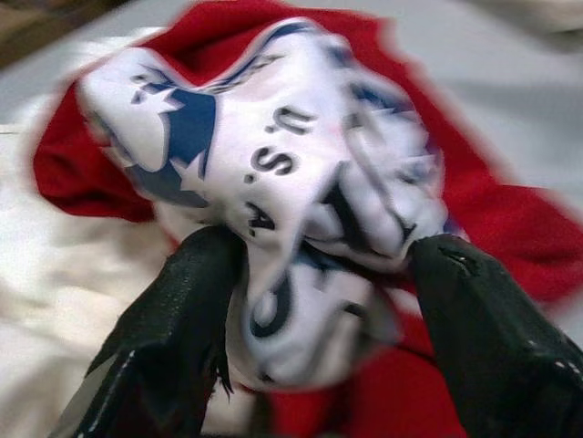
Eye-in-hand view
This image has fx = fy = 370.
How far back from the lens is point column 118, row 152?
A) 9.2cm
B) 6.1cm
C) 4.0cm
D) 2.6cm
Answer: A
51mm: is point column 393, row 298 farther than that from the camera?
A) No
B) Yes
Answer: B
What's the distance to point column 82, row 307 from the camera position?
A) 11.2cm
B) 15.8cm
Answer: B
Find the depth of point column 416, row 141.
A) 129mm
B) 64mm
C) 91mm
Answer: A
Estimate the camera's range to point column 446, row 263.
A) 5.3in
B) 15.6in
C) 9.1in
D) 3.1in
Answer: D
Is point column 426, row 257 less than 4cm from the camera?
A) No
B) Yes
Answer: A
